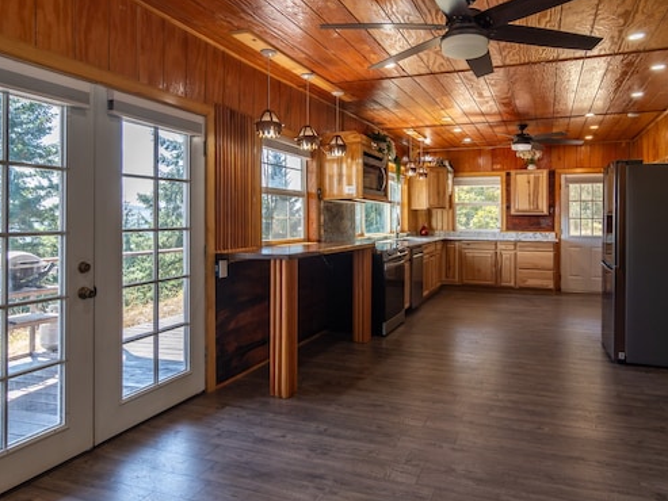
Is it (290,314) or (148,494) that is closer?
(148,494)

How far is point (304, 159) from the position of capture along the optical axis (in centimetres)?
476

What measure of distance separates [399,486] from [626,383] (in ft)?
7.53

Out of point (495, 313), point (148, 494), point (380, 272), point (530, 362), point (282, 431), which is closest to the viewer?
point (148, 494)

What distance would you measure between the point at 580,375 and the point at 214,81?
348 centimetres

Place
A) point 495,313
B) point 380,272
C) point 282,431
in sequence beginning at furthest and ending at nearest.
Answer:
point 495,313
point 380,272
point 282,431

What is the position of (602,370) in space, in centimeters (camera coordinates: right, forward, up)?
(214, 383, -96)

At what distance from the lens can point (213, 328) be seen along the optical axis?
3.40m

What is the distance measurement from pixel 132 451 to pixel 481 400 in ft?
7.03

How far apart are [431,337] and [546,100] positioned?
8.93ft

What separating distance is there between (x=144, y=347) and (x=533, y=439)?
89.8 inches

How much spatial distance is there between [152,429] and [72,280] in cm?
98

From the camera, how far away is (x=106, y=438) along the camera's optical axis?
263 centimetres

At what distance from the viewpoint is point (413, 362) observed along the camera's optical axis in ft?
13.5

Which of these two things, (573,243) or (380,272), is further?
(573,243)

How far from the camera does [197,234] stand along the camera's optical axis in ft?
10.7

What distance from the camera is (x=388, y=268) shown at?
16.4ft

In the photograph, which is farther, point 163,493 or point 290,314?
point 290,314

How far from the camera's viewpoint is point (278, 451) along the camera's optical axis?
8.29 ft

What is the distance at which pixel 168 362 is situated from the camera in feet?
10.2

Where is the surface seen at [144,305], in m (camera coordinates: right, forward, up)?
(-1.12, 2.91, -0.33)

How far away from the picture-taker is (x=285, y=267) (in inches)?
128

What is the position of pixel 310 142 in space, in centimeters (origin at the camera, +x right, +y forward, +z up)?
(-18, 386, 85)
